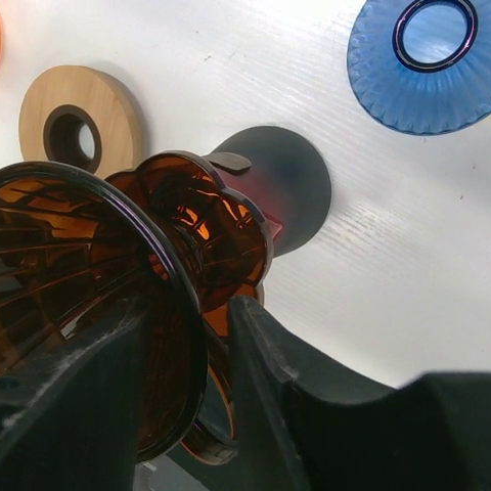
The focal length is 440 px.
- forward gap from the jaw tips along the approach axis to the blue disc: 10 cm
- lateral correction for the blue disc: right
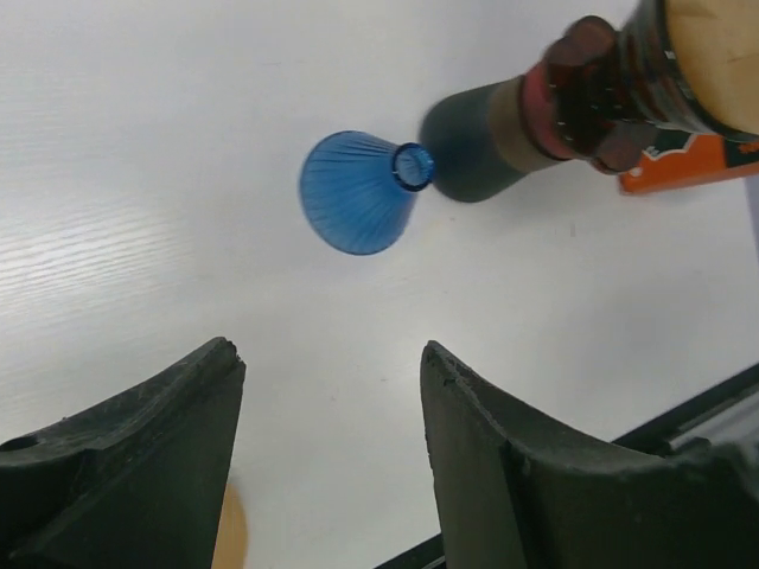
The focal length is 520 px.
- forward gap from the jaw tips along the approach axis to the blue ribbed cone: 22 cm
- lateral correction for the brown paper coffee filter located at [754, 46]: right
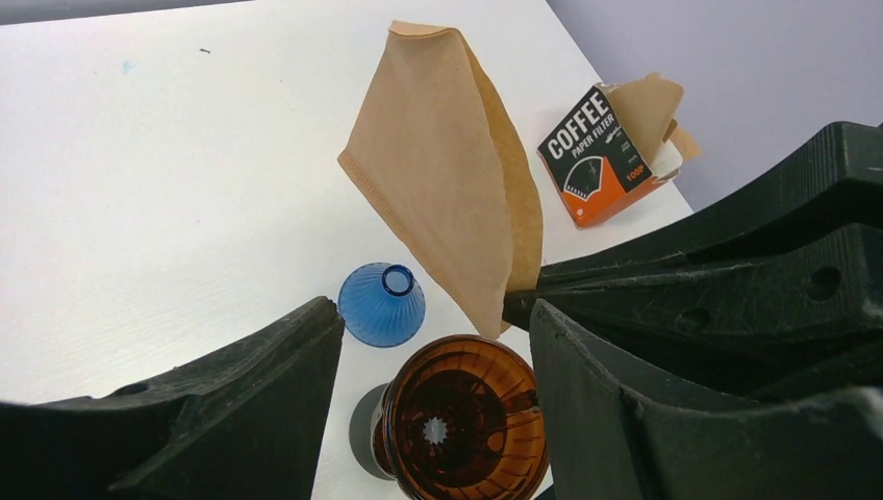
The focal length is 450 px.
- forward gap from the jaw tips along the approach axis to the brown paper coffee filter located at [433, 158]: 4 cm
